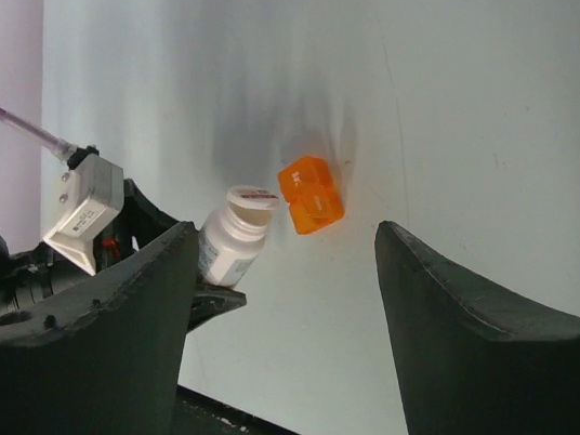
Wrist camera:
end effector to the bottle near (232,235) axial: 10.5 centimetres
end effector to the orange translucent cup axial: 15.9 centimetres
the orange translucent cup side relative to gripper (left/right): right
side offset the bottle near (232,235): 4.2 centimetres to the left
